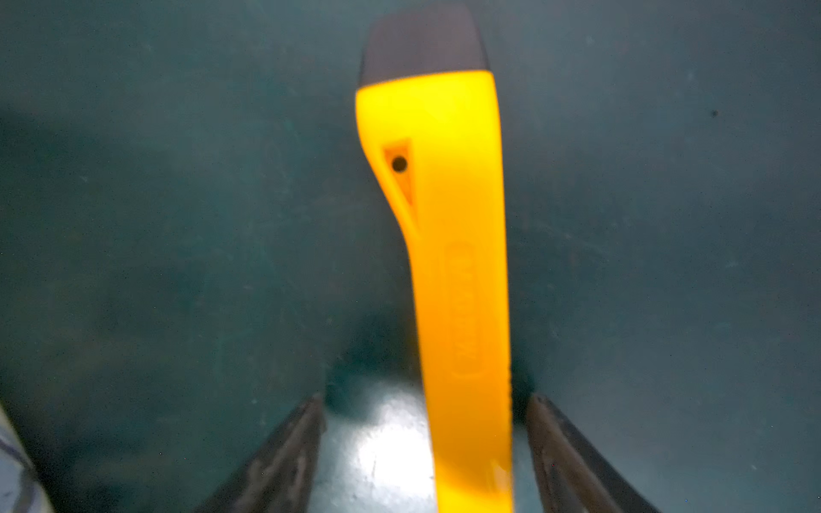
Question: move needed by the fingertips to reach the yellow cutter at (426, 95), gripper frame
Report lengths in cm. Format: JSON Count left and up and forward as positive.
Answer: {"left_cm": -0.2, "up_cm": 8.9, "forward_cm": 1.7}

